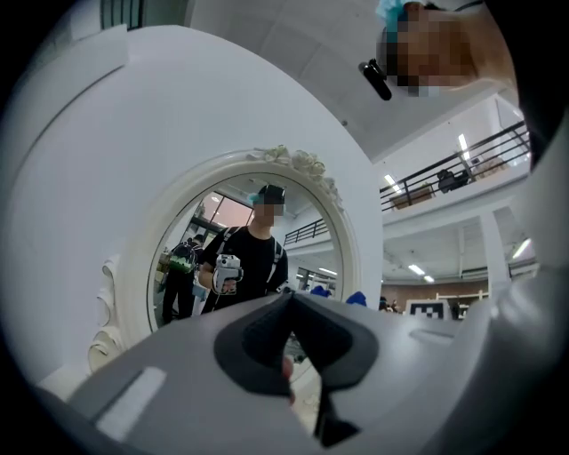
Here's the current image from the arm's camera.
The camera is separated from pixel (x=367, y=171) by 27.2 in.
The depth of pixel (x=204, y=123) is 10.8 in.
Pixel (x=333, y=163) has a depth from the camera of 20.2 in.
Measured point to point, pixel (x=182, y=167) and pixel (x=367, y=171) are 33.6 in apart.
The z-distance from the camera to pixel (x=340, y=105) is 109.6 in.
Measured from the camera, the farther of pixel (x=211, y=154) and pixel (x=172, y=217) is pixel (x=211, y=154).
